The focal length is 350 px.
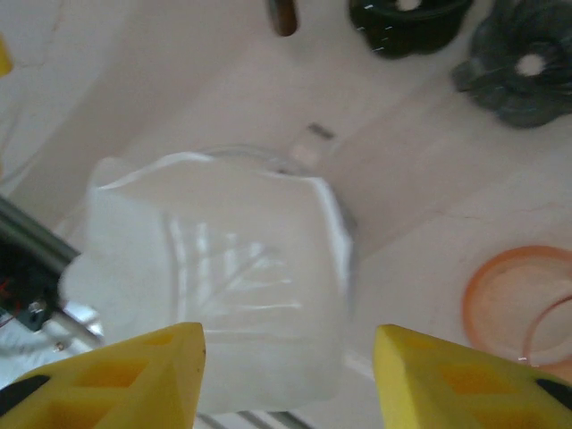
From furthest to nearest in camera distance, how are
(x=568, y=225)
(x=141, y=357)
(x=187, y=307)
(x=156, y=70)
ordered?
(x=156, y=70), (x=568, y=225), (x=187, y=307), (x=141, y=357)

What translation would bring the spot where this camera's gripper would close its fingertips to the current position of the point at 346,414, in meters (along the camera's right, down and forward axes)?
(0.054, 0.144, 0.217)

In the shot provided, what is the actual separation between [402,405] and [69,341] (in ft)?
1.35

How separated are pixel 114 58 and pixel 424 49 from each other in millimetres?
293

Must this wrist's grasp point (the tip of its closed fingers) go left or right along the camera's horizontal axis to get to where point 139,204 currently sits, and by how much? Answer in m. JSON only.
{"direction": "left", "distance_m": 0.058}

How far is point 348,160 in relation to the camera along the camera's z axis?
301 mm

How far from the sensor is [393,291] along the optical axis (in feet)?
0.97

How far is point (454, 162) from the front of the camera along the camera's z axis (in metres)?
0.28

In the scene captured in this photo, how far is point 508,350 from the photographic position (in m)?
0.28

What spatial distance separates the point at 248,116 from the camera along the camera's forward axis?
320mm

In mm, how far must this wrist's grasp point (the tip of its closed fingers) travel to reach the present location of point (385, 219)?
220

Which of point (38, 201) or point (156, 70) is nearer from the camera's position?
point (156, 70)

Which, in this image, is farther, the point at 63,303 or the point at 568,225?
the point at 63,303

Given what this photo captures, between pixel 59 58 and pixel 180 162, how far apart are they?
34.8 cm

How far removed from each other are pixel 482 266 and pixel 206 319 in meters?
0.23

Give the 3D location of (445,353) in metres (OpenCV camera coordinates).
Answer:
(0.033, 0.029, 0.072)

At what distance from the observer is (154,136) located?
1.126 ft

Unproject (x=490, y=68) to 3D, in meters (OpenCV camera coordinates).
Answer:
(0.122, -0.087, 0.206)

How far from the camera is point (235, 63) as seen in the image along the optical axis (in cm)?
32.1

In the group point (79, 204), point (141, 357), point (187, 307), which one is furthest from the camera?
point (79, 204)

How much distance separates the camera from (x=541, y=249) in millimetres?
267

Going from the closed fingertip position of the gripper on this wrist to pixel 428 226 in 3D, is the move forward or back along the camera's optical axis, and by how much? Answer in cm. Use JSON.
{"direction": "forward", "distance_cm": 19.4}

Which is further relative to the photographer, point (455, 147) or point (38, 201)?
point (38, 201)

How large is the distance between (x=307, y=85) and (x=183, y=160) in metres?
0.21

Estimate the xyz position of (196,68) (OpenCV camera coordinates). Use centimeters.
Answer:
(-8.3, -13.8, 33.0)

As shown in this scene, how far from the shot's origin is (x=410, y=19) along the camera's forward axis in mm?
226

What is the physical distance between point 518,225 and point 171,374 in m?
0.29
